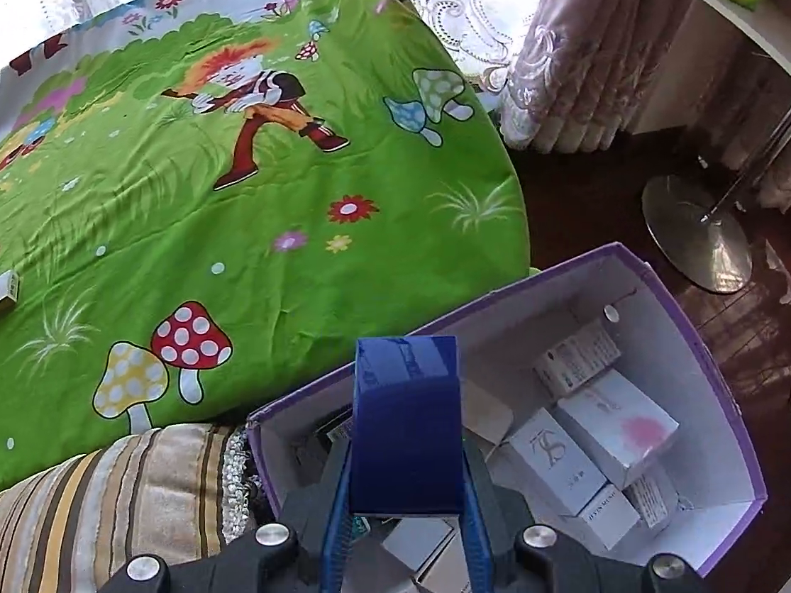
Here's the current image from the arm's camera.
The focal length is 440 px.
Can the hand, opened 15 millimeters, get around the blue block?
(1) No
(2) Yes
1
What is the distance between the camera and the blue block?
(1) 106 millimeters
(2) 24 millimeters
(3) 51 millimeters
1
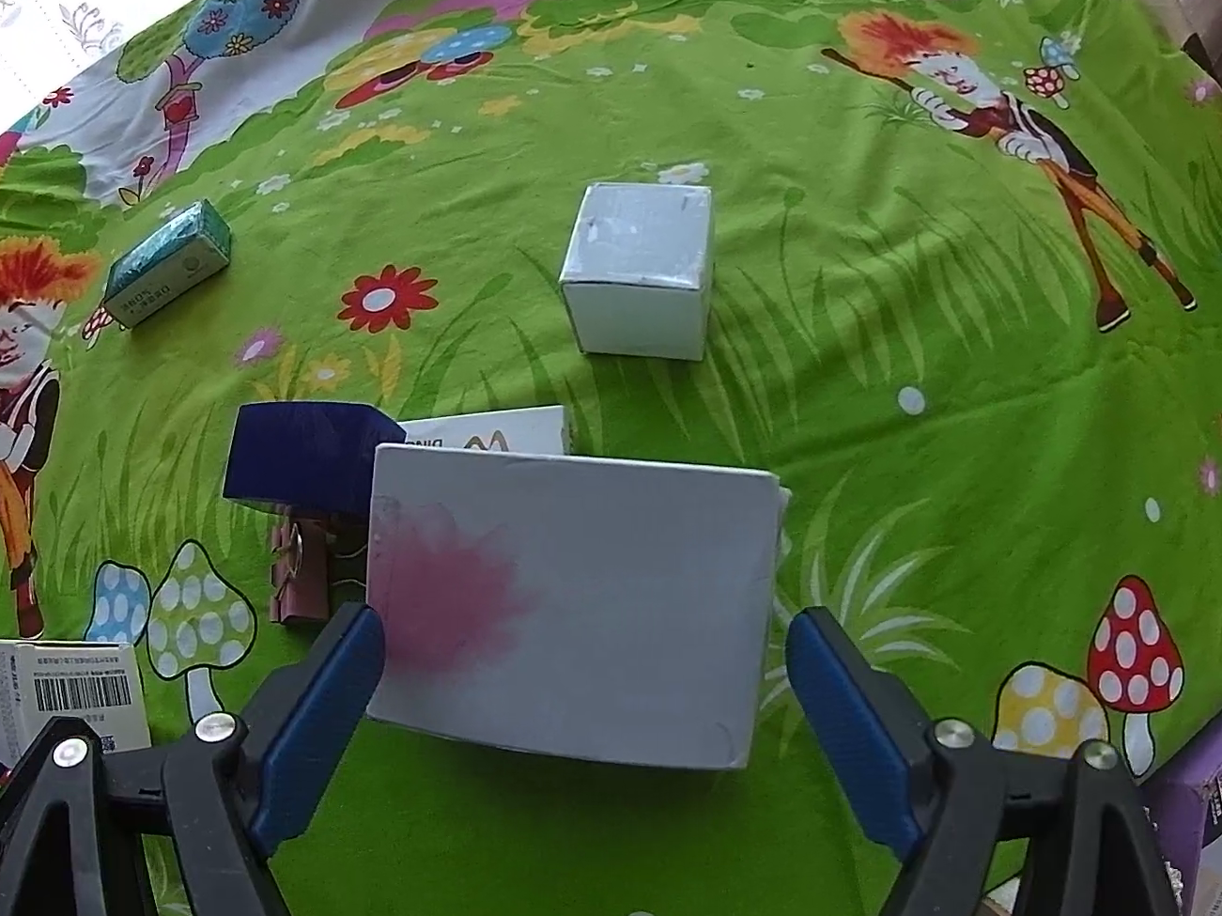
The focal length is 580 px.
Can the hand, opened 26 millimeters, get around the white cube-shaped box at (637,274)?
(1) Yes
(2) No
2
What is the distance between the camera and the teal box at (188,249)?
(1) 436 millimeters
(2) 210 millimeters
2
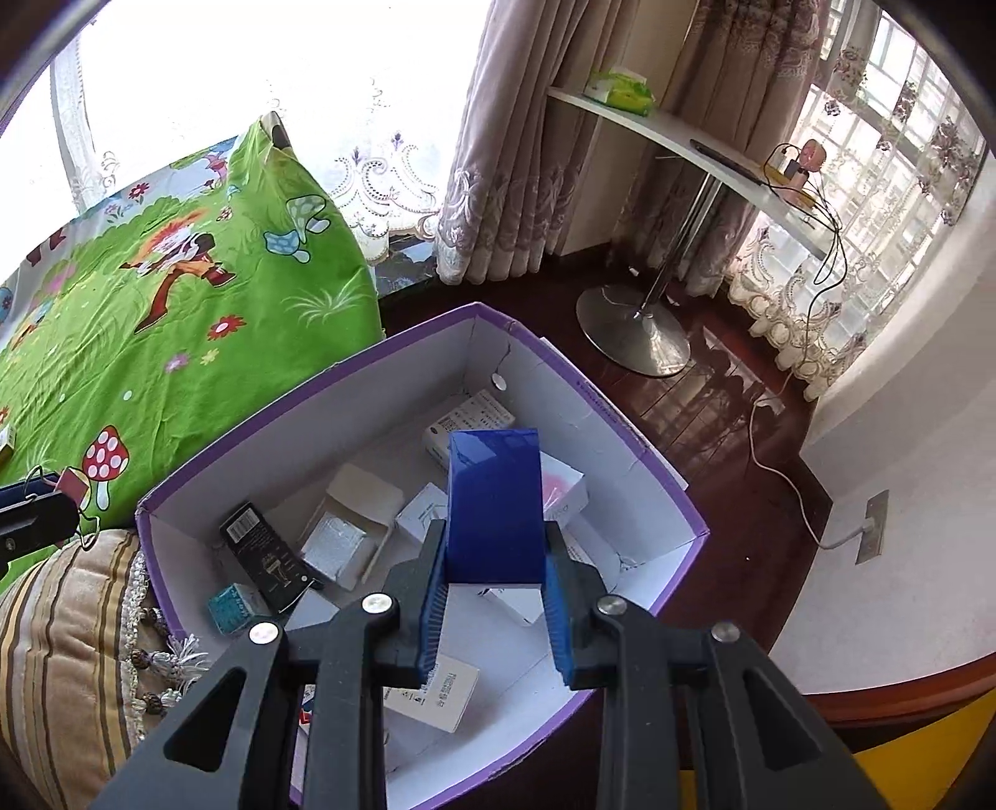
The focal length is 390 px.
What is the distance between the camera and the purple-rimmed white box?
(1) 183 millimeters
(2) 293 millimeters
(3) 114 millimeters
(4) 469 millimeters
2
